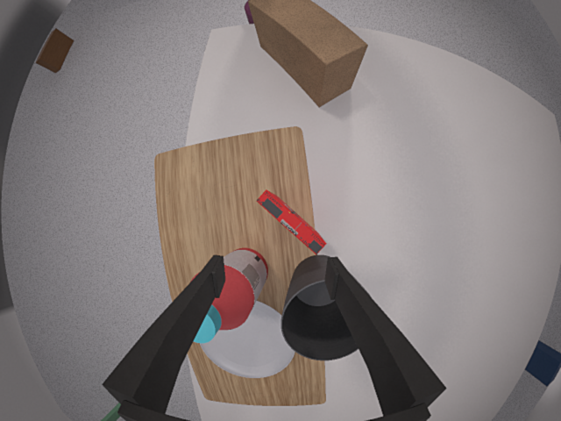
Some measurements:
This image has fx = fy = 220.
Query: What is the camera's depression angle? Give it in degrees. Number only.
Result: 85
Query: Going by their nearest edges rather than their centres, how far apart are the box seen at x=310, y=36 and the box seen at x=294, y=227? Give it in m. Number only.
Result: 0.13
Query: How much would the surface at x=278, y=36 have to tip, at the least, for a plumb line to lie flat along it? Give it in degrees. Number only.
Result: 0
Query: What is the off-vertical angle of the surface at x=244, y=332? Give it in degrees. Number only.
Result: 90
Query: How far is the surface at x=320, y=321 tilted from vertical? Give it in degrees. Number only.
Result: 3
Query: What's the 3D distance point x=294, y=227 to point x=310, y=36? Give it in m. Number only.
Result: 0.19
